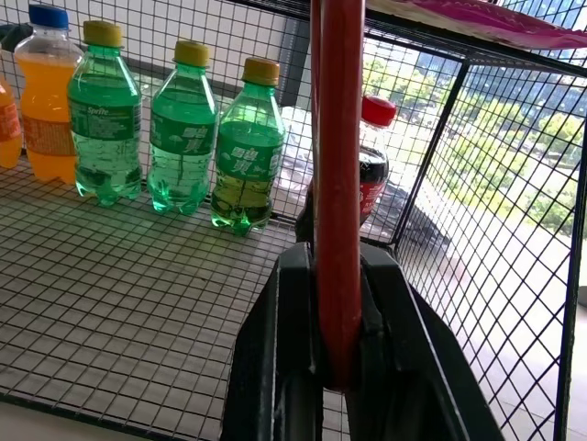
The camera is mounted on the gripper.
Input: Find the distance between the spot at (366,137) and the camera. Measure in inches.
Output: 12.0
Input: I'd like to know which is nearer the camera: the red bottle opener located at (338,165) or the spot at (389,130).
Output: red bottle opener located at (338,165)
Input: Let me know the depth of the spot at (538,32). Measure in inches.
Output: 5.4
